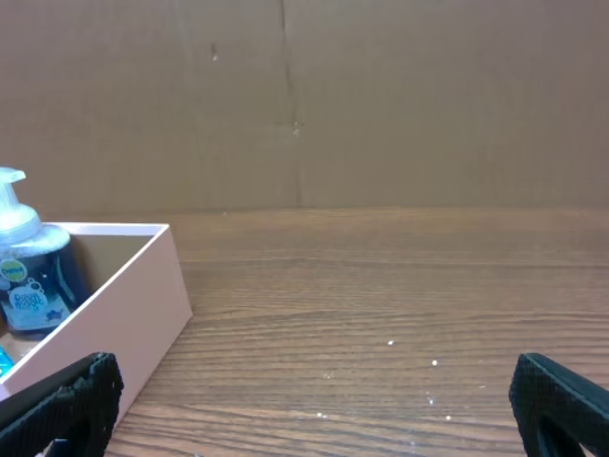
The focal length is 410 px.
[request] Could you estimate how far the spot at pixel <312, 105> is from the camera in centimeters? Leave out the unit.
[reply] 56.7
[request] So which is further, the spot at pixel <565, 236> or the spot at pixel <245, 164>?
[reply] spot at pixel <245, 164>
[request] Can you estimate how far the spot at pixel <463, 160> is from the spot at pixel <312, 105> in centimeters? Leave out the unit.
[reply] 22.4
